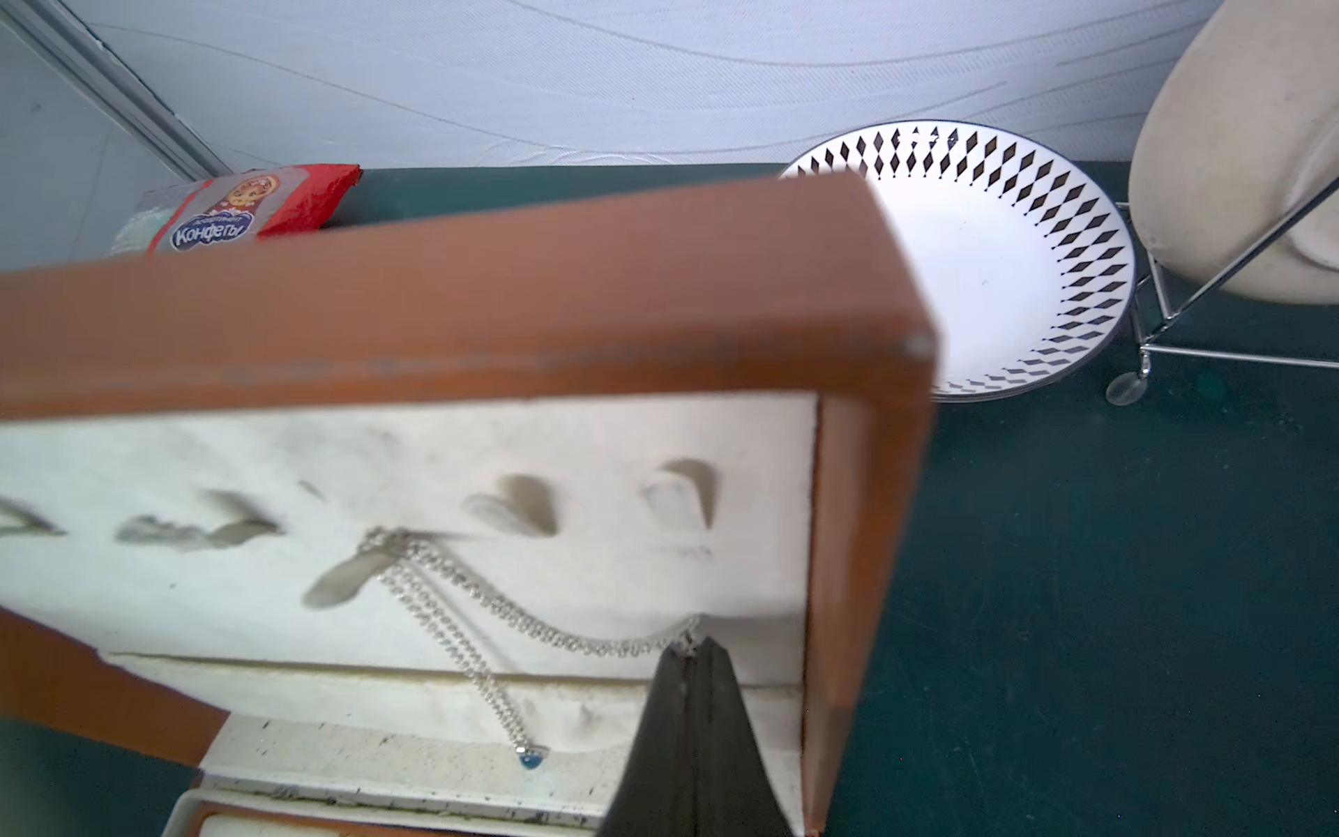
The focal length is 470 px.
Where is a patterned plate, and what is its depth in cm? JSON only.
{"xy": [1011, 231], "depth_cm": 31.0}
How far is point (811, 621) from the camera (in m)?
0.094
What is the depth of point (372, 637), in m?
0.120
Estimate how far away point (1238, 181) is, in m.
0.183
